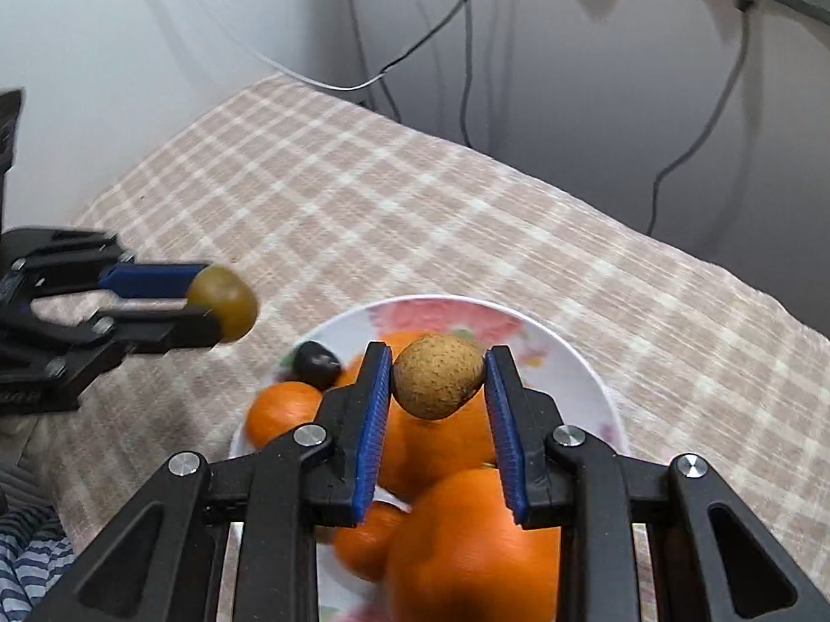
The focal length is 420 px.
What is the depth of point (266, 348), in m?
0.23
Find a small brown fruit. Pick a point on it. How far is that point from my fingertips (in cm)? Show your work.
Where the fingertips would meet: at (436, 366), depth ≈ 12.9 cm
Small brown fruit: at (438, 372), depth ≈ 11.1 cm
Forward = object depth - fingertip depth = 11.1 - 12.9 = -1.8 cm
Right of the fingertips ≈ 0.0 cm
Down from the fingertips ≈ -0.3 cm
Straight-line distance = sqrt(forward^2 + right^2 + down^2) = sqrt((-1.8)^2 + 0.0^2 + (-0.3)^2) = 1.8 cm
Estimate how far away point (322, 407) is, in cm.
9.1
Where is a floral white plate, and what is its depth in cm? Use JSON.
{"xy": [559, 369], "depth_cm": 18.4}
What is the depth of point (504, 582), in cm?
9.0
